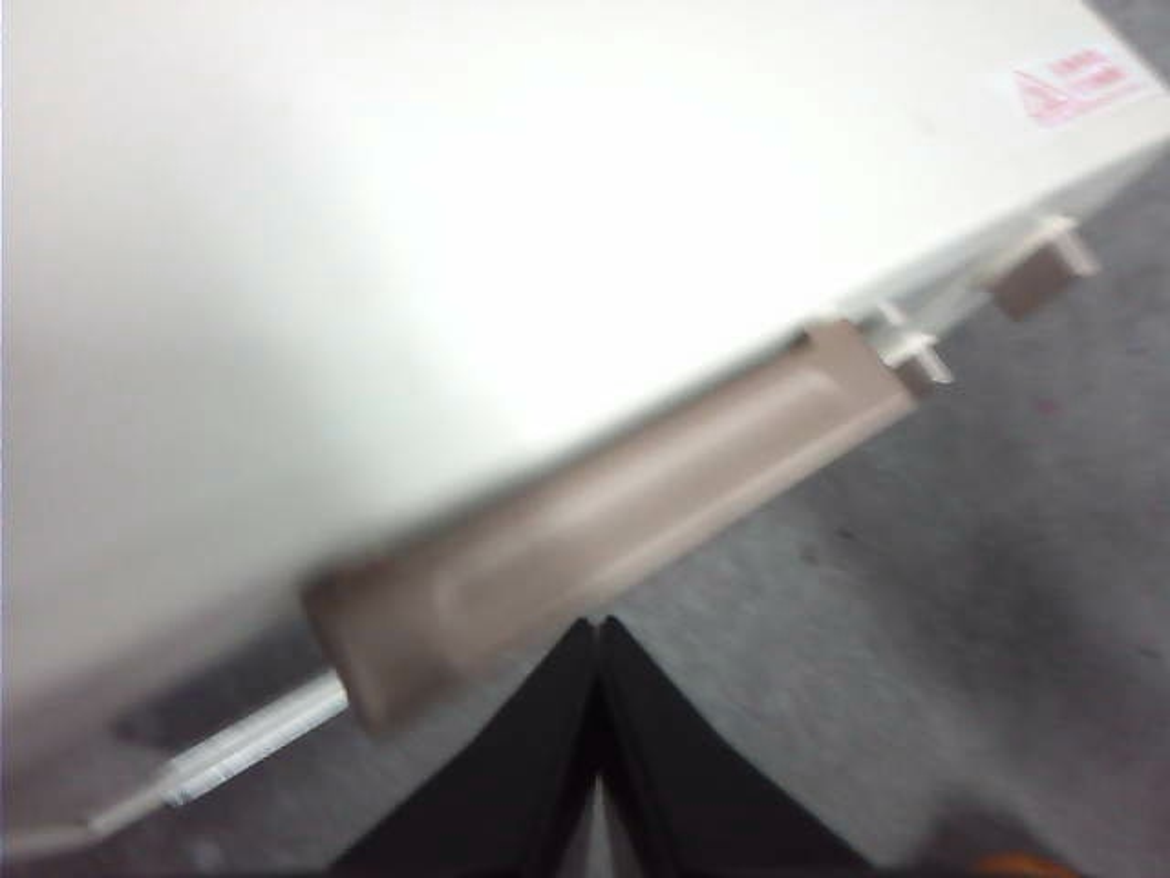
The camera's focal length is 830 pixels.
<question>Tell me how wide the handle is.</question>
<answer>around 2.7 cm</answer>
